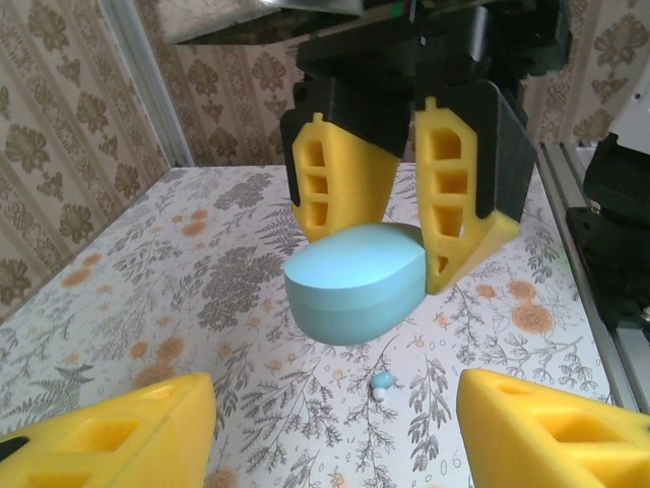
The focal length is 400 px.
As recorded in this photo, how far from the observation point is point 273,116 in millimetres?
785

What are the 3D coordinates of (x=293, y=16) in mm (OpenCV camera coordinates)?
(-10, -67, 116)

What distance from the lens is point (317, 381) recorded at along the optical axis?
15.22 inches

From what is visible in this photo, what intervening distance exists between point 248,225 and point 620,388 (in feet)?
1.636

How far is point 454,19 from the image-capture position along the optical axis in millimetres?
113

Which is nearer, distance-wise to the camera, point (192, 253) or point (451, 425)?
point (451, 425)

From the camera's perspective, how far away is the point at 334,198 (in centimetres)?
15.2

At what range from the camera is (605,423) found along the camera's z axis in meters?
0.065

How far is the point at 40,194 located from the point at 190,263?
27.1cm

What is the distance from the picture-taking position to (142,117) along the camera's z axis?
2.639 ft

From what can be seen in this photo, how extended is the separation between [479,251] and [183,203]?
0.663 m

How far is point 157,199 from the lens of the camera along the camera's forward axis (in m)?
0.734

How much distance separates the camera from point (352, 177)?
0.155 meters

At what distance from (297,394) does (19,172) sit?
1.735 feet

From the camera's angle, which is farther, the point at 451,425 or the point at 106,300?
the point at 106,300

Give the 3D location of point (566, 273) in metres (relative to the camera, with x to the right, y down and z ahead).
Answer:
(0.272, 0.034, 0.449)

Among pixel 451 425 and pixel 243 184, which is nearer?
pixel 451 425

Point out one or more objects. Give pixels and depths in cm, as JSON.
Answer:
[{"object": "closed case", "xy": [355, 286], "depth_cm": 11.5}, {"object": "earbud", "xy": [383, 382], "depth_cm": 36.3}]
